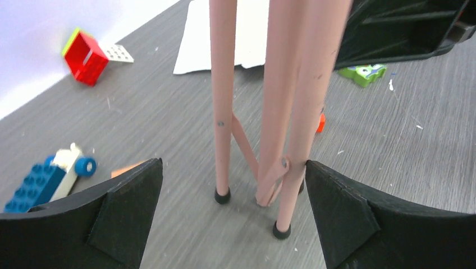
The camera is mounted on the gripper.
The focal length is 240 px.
### Relative to where the hand is now, is the green block at (364, 74) left or right?
right

